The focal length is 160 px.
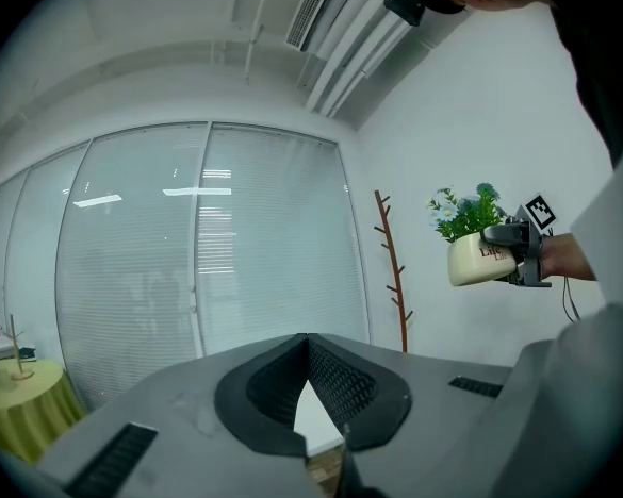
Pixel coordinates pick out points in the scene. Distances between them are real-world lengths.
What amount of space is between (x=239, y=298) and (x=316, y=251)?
1.565ft

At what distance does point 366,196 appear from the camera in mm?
1135

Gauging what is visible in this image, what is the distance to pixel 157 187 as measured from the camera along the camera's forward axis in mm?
587

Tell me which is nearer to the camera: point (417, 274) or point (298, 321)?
point (298, 321)

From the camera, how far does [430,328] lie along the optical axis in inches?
31.42

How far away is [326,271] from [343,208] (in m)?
0.440

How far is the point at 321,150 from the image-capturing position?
1.056 metres

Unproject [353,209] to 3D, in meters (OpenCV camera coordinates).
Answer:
(0.280, -0.270, 1.058)

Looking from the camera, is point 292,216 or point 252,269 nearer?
point 252,269

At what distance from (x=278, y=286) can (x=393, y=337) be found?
36.68 inches

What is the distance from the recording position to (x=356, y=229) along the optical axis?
1042 mm

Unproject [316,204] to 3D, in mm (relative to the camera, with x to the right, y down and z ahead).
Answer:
(33, -268, 955)

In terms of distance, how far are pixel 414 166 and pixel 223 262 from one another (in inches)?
48.35

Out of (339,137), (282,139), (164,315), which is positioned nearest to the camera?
(164,315)

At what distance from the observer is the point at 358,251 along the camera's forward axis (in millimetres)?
1024

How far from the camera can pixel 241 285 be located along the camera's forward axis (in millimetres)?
704

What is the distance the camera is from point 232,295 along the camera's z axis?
2.227 ft

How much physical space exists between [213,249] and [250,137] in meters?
0.728

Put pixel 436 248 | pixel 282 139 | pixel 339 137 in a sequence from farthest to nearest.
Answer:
1. pixel 339 137
2. pixel 282 139
3. pixel 436 248

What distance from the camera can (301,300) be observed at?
0.813 m

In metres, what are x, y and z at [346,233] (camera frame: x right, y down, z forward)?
(0.223, -0.098, 1.009)

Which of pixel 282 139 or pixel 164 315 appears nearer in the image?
pixel 164 315

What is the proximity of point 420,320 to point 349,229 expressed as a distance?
746mm
